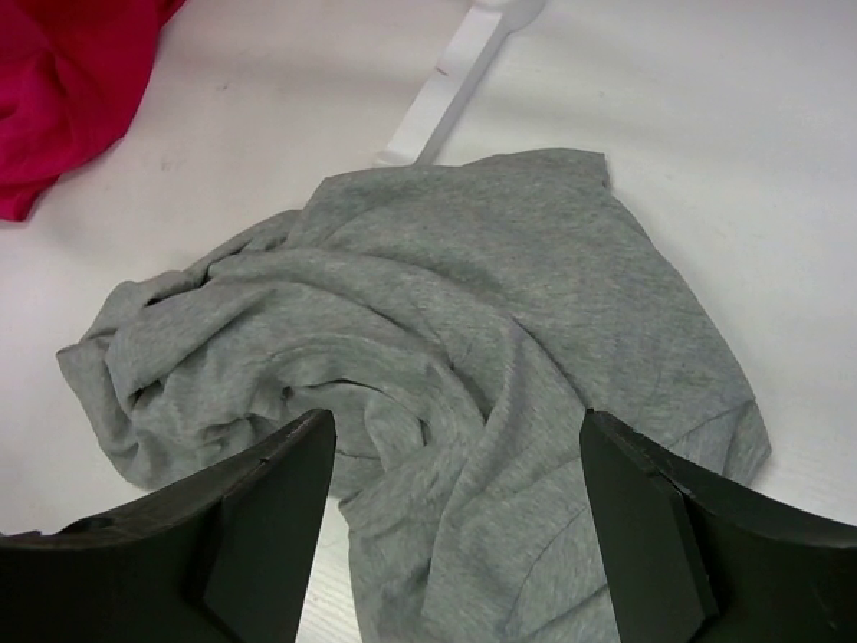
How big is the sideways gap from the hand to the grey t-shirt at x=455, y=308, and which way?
left by 0.1 centimetres
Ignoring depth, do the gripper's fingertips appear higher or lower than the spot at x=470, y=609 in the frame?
higher
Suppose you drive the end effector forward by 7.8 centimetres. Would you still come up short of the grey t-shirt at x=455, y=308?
yes
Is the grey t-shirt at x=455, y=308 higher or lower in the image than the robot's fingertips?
higher
